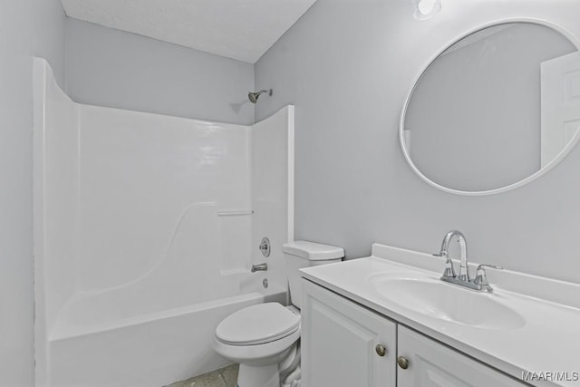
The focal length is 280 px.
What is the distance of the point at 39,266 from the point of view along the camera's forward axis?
4.29 feet

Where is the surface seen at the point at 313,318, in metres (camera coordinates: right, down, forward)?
(0.09, 0.47, 1.06)

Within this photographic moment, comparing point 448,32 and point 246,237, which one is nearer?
point 448,32

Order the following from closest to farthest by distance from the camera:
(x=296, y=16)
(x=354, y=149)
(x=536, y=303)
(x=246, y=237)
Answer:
(x=536, y=303) → (x=354, y=149) → (x=296, y=16) → (x=246, y=237)

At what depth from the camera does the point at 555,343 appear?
58 cm

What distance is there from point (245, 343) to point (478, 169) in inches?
48.0

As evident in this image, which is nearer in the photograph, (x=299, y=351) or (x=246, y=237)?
(x=299, y=351)

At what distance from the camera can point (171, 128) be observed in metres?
2.35

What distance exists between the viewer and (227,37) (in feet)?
7.59

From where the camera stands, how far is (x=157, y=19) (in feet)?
6.80

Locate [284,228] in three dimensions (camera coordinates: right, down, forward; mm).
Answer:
(-45, 268, 2127)

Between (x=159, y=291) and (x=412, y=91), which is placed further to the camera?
(x=159, y=291)

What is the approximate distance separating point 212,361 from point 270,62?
2.33 meters

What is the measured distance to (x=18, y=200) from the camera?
112 cm

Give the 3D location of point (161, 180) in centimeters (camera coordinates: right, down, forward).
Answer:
(-106, -10, 232)

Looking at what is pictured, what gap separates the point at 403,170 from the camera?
1.26 meters

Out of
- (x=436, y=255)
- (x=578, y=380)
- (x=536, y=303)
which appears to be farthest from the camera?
(x=436, y=255)

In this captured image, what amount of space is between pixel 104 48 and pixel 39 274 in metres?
1.74

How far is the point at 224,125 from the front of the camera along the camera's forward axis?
258 cm

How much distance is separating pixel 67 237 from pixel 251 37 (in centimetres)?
200

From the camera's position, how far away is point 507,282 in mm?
885

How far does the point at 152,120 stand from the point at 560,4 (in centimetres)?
240

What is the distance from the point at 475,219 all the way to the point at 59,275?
84.6 inches
